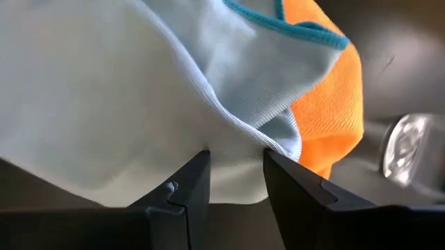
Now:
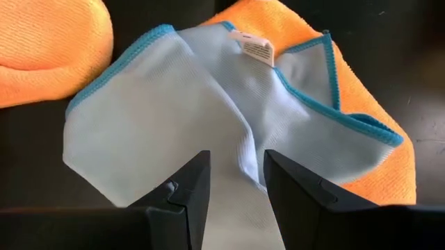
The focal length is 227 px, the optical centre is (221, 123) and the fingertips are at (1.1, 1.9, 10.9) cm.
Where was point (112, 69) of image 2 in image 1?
out of view
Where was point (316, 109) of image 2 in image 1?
[260, 23]
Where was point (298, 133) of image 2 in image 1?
[245, 52]
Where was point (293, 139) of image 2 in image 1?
[241, 60]
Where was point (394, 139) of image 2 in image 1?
[341, 42]
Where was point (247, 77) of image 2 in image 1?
out of view
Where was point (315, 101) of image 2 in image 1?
[258, 14]
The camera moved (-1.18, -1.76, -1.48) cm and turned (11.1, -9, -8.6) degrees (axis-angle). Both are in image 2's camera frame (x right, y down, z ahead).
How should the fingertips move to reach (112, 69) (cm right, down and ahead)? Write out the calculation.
Same point in image 1: out of view, so can't triangulate
Estimated depth ≈ 14.1 cm
Right of the camera = (x - centre x) · depth / focal length = (112 - 221) · 14.1 / 227 = -6.8 cm
Down from the camera = (y - centre y) · depth / focal length = (69 - 123) · 14.1 / 227 = -3.4 cm
From the fingertips = (right, down, depth) - fingertips = (-6.8, -3.4, 14.1) - (1.1, 1.9, 10.9) = (-7.9, -5.3, 3.2) cm
Would closing now pinch that exact spot? no
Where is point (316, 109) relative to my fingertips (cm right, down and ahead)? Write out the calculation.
Same point in image 1: (260, 23)
Lens distortion: small
Corrected for the turn = (260, 23) rotated by (-11.1, 9, 8.6) degrees = (306, 78)
Parallax in y = 78 - 109 = -31 px
Pixels from centre = 78 - 123 = -45 px
Depth = (focal length · move down - pixels from centre · move ahead) / parallax = (227 · (-1.76) - (-45) · (-1.48)) / (-31) = (-399.52 - 66.6) / (-31) = -466.12 / (-31) = 15.0 cm
Right of the camera = (x - centre x) · depth / focal length = (316 - 221) · 15.0 / 227 = 6.3 cm
Down from the camera = (y - centre y) · depth / focal length = (109 - 123) · 15.0 / 227 = -0.9 cm
From the fingertips = (right, down, depth) - fingertips = (6.3, -0.9, 15.0) - (1.1, 1.9, 10.9) = (5.2, -2.8, 4.1) cm
Would closing now pinch that exact spot? no
